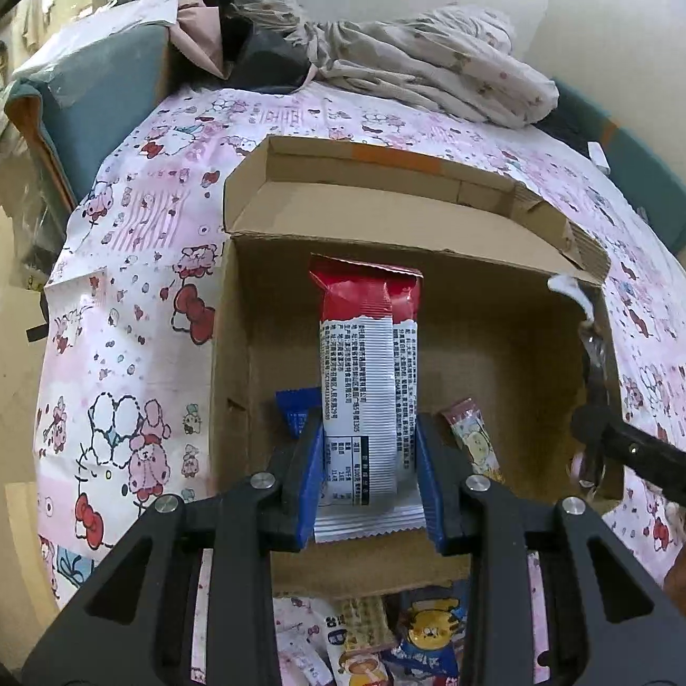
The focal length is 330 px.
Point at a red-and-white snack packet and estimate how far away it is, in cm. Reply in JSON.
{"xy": [368, 320], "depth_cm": 11.5}
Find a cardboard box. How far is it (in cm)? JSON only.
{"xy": [497, 336], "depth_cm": 29.6}
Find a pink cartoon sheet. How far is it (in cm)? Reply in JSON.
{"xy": [122, 418], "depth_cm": 20.5}
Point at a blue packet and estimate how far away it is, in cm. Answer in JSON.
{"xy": [294, 403], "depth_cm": 21.8}
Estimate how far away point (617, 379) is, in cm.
20.1
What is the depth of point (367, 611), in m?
0.165
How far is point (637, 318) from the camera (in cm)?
42.7
